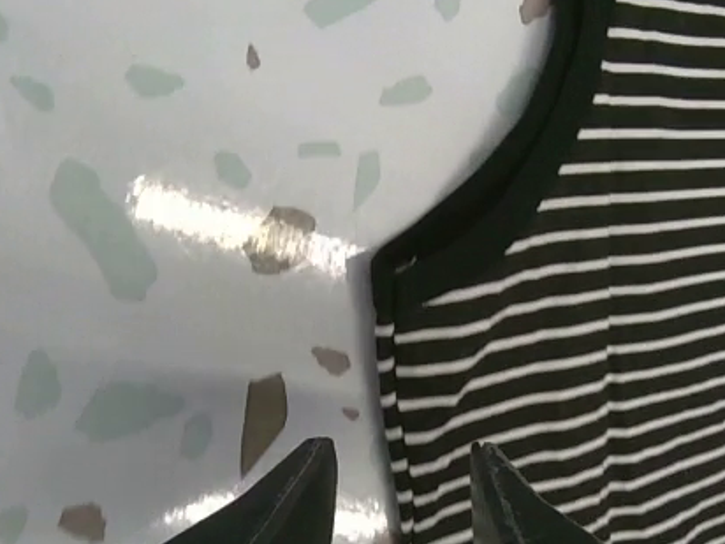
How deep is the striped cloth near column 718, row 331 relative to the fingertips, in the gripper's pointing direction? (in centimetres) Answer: ~8.3 cm.
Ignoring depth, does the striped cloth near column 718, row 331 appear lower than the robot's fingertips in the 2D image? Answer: No.
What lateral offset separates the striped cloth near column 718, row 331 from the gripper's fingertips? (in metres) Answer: Right 0.108 m.
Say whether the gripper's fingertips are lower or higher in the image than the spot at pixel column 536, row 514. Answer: Higher.
